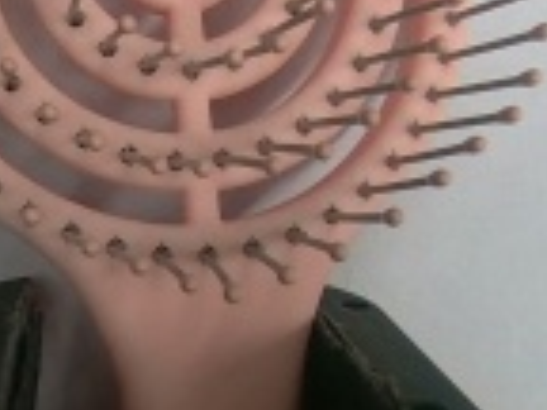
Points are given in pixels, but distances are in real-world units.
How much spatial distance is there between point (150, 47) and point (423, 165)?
50 millimetres

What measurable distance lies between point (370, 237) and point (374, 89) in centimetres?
3.5

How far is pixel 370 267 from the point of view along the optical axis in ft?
0.391

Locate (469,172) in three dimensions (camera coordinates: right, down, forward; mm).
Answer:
(26, -4, 122)

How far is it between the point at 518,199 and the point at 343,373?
53 mm

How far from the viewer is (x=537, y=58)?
0.124 meters

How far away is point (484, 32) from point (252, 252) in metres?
0.054

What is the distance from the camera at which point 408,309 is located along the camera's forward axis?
0.121m

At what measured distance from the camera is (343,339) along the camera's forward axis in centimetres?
8.5

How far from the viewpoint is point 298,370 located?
88mm

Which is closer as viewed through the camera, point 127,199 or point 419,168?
point 127,199

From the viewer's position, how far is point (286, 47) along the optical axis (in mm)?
86

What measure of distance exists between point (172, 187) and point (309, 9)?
0.87 inches

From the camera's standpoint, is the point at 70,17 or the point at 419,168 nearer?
the point at 70,17

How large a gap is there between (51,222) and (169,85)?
0.059 ft

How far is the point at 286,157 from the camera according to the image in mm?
87

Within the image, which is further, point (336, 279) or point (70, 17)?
point (336, 279)

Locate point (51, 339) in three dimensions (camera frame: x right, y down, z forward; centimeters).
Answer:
(-2.8, 1.7, 9.9)

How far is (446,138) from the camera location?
12.1 cm

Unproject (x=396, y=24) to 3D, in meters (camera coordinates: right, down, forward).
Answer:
(0.012, -0.018, 0.090)

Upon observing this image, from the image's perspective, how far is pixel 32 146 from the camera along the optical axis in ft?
0.270
